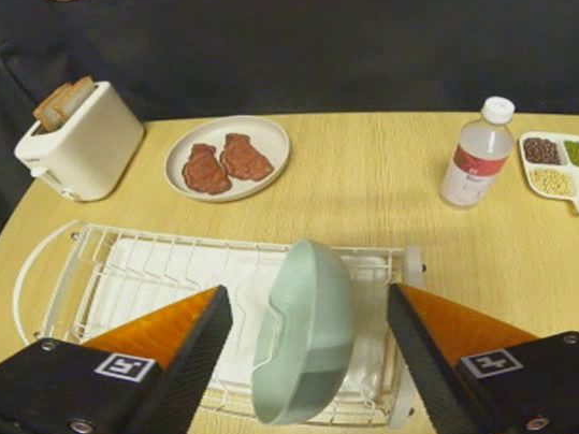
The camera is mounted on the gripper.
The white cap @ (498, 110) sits 26.9 centimetres from the camera.
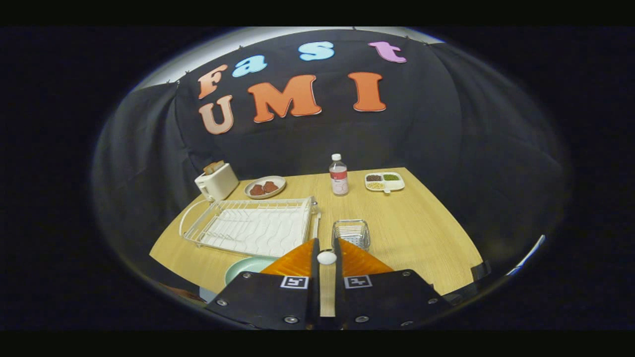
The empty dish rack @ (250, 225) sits 48.5 centimetres from the camera.
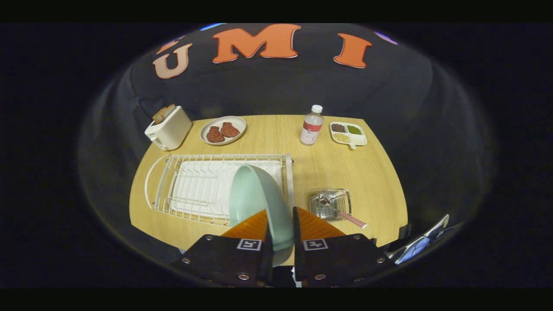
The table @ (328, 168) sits 45.7 centimetres from the camera.
